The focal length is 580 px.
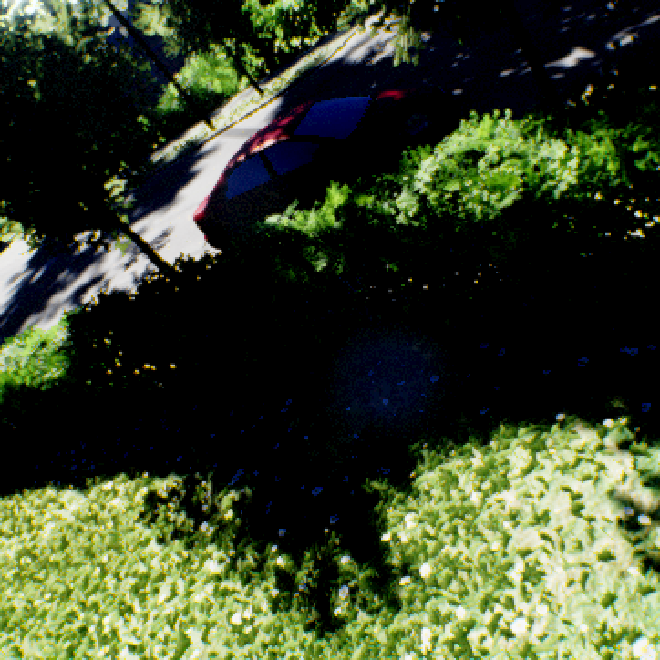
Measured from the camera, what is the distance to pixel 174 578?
225 inches

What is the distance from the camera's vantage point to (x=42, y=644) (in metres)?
6.13

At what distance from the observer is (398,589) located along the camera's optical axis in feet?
14.0

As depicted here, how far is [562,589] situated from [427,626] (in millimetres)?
861

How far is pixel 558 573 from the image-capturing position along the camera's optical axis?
3771mm

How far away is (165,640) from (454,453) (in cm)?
291

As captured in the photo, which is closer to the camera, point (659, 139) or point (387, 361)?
point (659, 139)

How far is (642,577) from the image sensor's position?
3.49 metres

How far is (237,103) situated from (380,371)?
17896mm

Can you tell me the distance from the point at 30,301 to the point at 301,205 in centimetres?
1450

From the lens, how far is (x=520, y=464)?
4.50 metres

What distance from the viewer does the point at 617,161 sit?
13.0 ft

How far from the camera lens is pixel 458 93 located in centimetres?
1014

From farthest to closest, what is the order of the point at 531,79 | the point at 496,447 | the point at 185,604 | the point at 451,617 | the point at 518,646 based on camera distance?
the point at 531,79 > the point at 185,604 > the point at 496,447 > the point at 451,617 > the point at 518,646

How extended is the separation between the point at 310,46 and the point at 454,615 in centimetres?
2018

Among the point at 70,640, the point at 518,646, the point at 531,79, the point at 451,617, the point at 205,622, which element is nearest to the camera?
the point at 518,646

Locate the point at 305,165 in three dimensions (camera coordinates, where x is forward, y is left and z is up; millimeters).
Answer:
(8884, 397, 2621)

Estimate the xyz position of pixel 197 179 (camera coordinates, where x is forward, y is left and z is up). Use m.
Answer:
(17.32, 4.07, 4.68)

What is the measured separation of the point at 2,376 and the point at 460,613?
25.8 feet

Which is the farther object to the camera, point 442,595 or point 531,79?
point 531,79

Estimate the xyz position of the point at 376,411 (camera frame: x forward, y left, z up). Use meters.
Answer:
(5.90, -0.45, -0.76)

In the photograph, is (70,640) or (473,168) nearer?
(473,168)

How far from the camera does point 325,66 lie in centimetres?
1722
